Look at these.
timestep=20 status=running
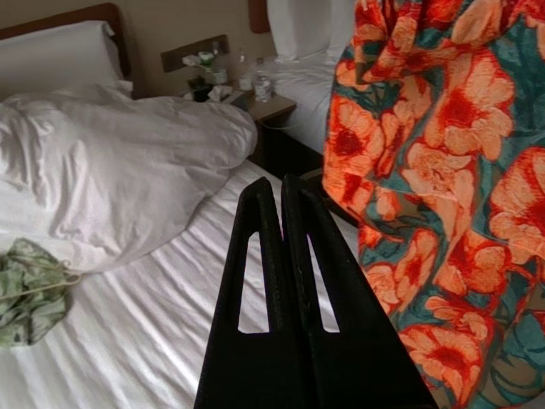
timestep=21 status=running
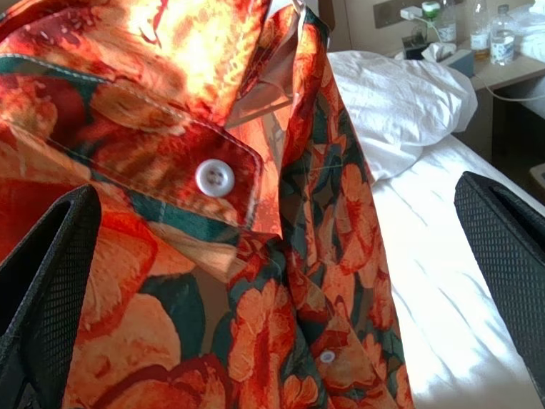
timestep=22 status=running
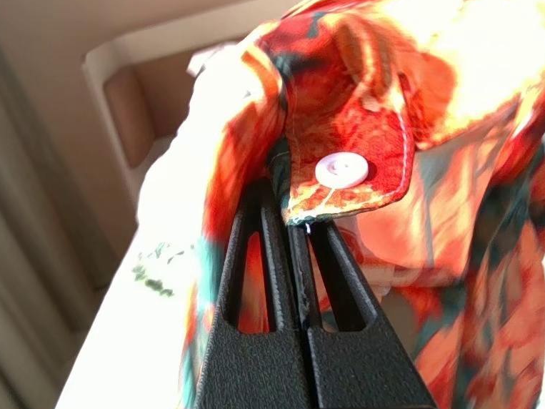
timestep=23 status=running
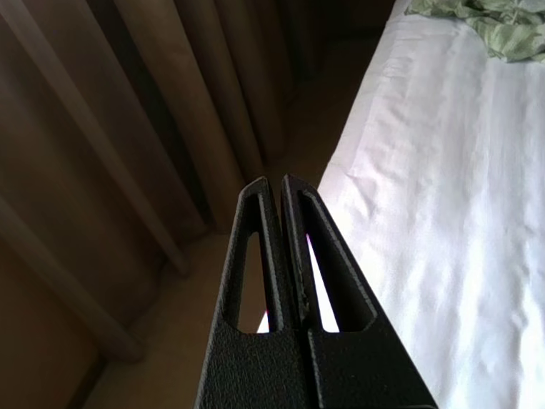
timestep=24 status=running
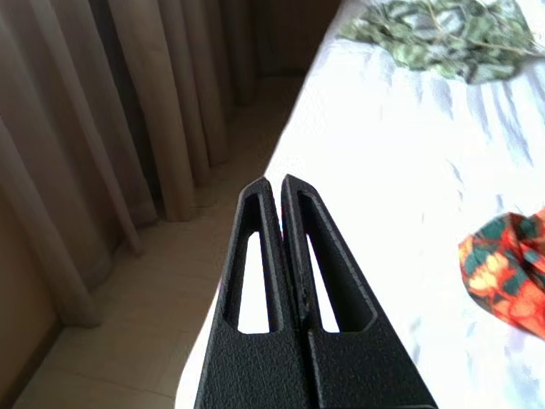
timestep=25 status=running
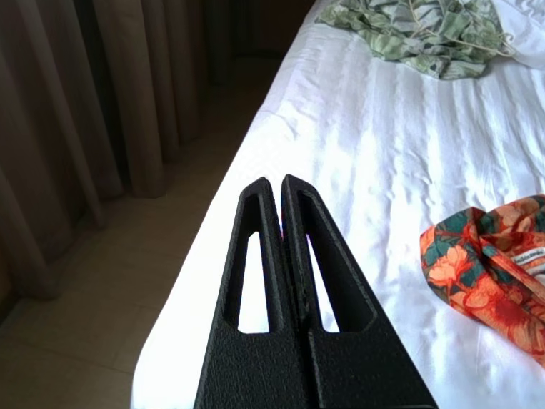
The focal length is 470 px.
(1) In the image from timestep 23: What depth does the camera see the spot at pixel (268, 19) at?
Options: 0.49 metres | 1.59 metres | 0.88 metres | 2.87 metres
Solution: 1.59 metres
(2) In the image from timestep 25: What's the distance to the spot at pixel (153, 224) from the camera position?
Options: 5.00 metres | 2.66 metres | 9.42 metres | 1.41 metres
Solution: 1.41 metres
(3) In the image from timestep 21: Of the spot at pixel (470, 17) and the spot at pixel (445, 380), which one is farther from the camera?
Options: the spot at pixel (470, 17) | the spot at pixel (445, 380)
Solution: the spot at pixel (470, 17)
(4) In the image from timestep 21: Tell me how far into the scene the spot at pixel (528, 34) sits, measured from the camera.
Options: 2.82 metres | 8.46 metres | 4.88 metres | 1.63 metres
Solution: 1.63 metres
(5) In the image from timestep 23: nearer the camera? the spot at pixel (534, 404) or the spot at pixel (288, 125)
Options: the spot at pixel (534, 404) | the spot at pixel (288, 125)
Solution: the spot at pixel (534, 404)
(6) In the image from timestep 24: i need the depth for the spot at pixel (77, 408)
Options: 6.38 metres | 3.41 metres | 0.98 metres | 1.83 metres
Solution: 0.98 metres
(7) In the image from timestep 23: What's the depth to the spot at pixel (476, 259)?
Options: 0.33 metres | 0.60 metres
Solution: 0.60 metres
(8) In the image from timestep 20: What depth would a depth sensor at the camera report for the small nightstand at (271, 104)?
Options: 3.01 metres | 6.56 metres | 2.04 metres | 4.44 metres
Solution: 2.04 metres
